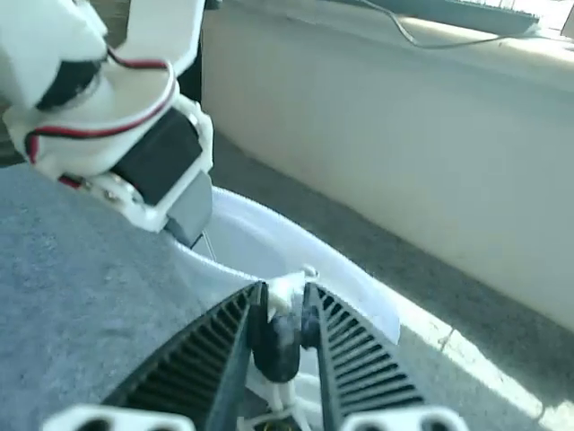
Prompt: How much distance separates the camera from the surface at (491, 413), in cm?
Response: Around 34.5 centimetres.

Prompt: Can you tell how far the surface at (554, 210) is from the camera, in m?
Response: Depth: 0.421 metres.

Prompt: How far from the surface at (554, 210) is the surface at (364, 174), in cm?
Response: About 23.7 centimetres.

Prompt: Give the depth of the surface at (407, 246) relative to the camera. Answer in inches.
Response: Roughly 21.4 inches from the viewpoint.

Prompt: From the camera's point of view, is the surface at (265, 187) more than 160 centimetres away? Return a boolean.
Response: False

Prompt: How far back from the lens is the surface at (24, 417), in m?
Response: 0.293 metres from the camera.

